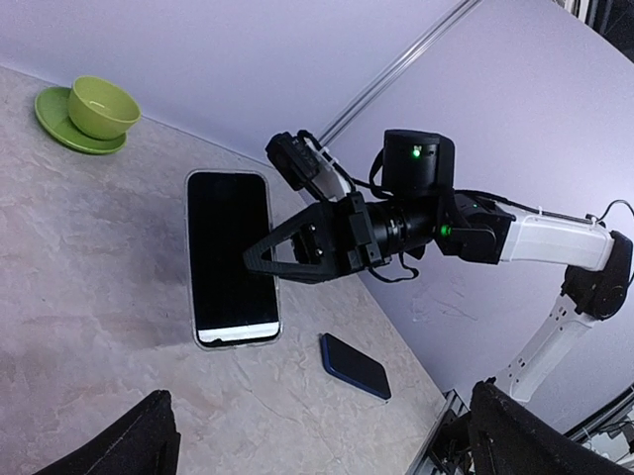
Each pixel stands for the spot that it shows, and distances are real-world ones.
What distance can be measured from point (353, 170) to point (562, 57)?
0.66 m

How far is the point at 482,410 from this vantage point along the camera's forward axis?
0.285 feet

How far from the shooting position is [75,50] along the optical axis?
40.5 centimetres

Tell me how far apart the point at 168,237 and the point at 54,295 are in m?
0.18

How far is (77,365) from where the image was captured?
21.0 cm

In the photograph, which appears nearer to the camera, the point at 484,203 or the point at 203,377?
the point at 203,377

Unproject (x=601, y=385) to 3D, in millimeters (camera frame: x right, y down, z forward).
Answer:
(643, 335, 560)

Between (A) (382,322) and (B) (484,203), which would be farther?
(A) (382,322)

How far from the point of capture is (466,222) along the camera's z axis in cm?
32.0

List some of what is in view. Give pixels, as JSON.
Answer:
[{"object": "clear case", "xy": [238, 337]}]

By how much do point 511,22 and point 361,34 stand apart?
0.44m

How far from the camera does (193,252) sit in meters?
0.27

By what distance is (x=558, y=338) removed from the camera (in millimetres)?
422

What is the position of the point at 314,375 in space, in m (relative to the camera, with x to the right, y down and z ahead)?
(-0.005, 0.176, 0.426)

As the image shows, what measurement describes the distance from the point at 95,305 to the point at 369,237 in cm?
24.3

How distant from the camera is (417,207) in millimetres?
333

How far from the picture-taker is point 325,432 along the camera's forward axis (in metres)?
0.36

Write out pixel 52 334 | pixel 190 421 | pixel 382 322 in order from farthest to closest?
pixel 382 322
pixel 190 421
pixel 52 334
